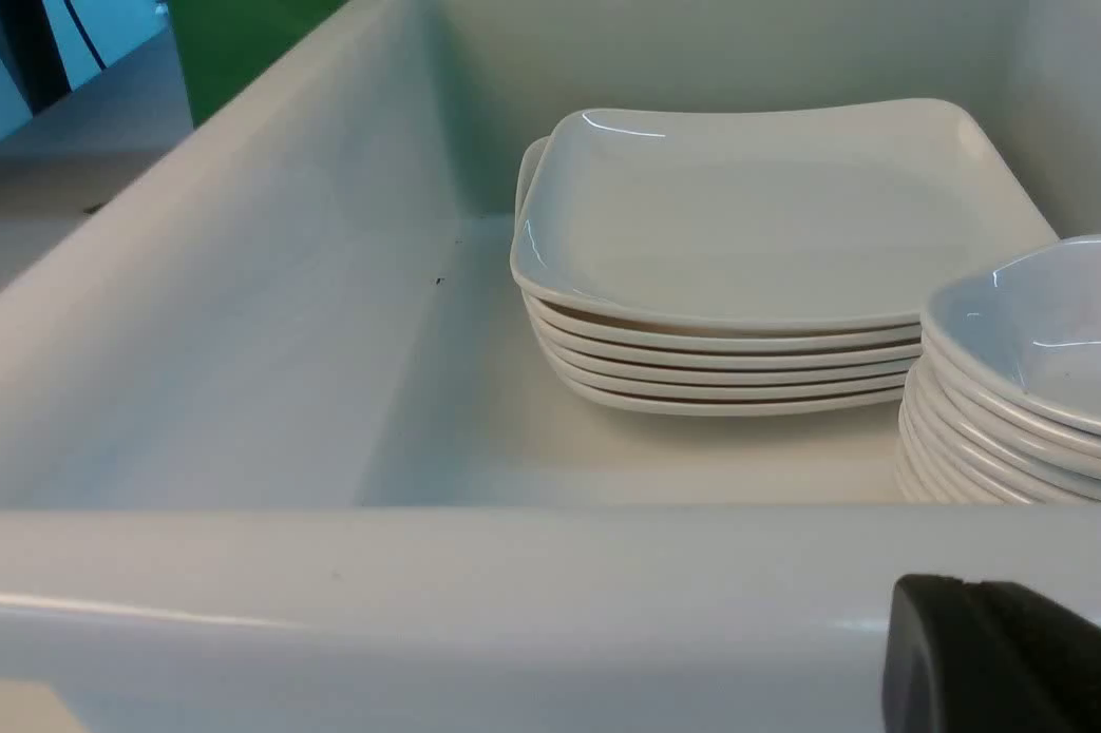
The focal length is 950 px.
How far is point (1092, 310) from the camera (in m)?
0.328
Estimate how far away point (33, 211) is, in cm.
67.5
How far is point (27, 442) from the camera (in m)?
0.209
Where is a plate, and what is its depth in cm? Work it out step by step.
Pixel: (763, 223)
Endpoints: (517, 227), (1037, 209)
Apparent span = sqrt((1037 - 517)^2 + (227 - 209)^2) = 520 px
Physical span ≈ 23.9 cm
Depth = focal length * physical span / apparent span = 950 * 23.9 / 520 = 43.7 cm
